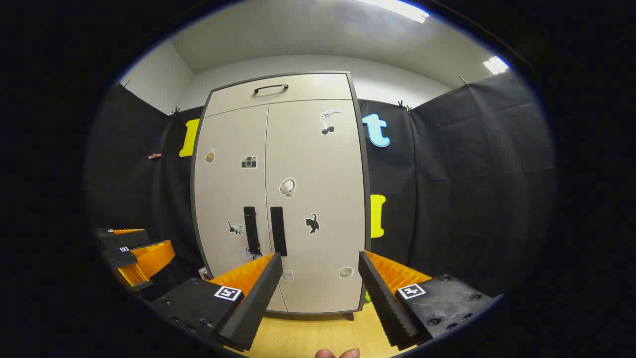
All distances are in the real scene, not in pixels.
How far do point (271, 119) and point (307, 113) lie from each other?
0.335ft

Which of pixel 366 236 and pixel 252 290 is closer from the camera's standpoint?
pixel 252 290

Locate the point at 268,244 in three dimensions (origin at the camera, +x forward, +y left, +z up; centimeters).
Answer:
(36.6, 13.5, -16.3)

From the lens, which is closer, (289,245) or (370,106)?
(289,245)

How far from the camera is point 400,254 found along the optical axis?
0.765 m

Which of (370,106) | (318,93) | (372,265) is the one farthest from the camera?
(370,106)

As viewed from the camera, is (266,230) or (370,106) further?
(370,106)

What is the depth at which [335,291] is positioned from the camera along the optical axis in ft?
1.221

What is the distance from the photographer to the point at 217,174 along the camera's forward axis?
361mm

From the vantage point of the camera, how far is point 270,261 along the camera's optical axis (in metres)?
0.120

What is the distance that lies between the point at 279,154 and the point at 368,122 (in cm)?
70.3

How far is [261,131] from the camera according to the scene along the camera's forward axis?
1.184ft

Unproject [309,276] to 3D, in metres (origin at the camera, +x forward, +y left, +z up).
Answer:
(0.370, 0.025, -0.284)

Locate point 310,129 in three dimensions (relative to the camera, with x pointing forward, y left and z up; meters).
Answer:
(0.361, 0.020, 0.183)

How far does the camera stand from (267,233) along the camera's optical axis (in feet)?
1.198

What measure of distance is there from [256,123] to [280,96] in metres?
0.125

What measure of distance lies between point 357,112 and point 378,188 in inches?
22.19

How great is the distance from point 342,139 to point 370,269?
34.2cm

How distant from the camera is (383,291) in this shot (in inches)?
2.62

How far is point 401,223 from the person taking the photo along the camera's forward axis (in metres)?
0.772

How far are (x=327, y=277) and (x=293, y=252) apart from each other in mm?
136

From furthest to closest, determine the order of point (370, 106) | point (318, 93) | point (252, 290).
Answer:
1. point (370, 106)
2. point (318, 93)
3. point (252, 290)

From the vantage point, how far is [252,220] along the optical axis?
0.348m
